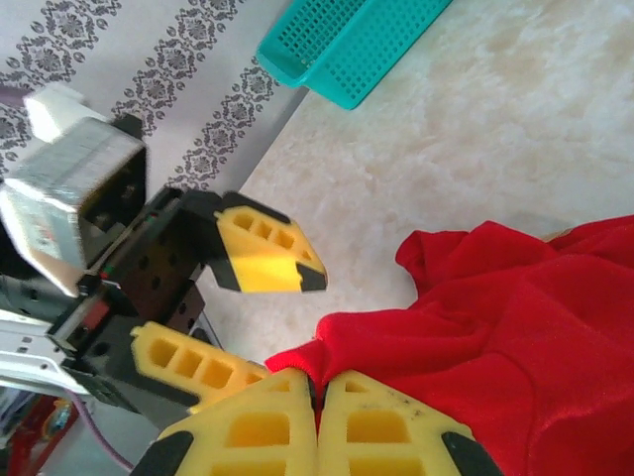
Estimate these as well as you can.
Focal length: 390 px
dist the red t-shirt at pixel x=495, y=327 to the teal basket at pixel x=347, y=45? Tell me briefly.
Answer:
Around 0.414 m.
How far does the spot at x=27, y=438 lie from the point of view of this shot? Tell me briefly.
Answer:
0.817 m or so.
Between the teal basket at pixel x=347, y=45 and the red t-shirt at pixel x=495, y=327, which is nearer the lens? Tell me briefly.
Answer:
the red t-shirt
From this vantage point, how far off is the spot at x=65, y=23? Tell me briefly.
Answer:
The depth is 0.549 m.
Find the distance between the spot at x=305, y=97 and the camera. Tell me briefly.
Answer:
Looks like 0.715 m.
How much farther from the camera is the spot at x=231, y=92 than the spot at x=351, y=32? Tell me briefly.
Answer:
Roughly 0.212 m farther from the camera.
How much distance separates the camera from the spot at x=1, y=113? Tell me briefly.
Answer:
The camera is 0.539 m from the spot at x=1, y=113.
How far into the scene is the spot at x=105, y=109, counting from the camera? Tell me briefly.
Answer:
0.612 m from the camera.
